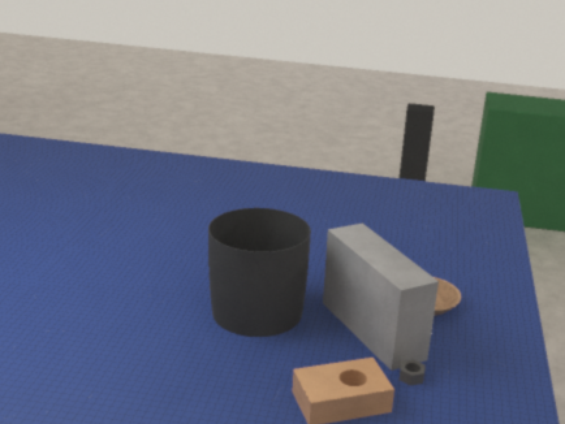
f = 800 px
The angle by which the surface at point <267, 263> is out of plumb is 0 deg.
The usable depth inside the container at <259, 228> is 10.7 cm.
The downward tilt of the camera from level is 24 deg.
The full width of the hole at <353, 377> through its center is 2.8 cm.
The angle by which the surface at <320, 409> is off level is 89 deg.
